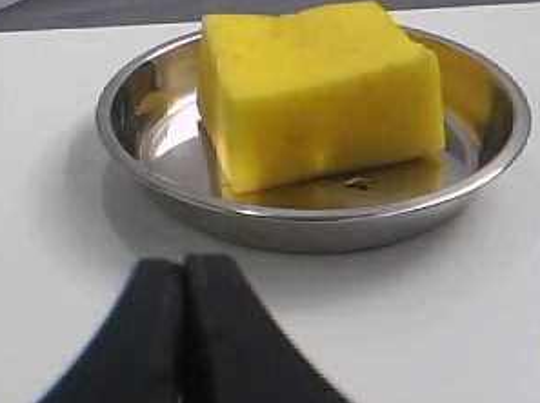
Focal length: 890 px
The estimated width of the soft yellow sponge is 13.5 cm.
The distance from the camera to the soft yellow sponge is 44.9 cm.
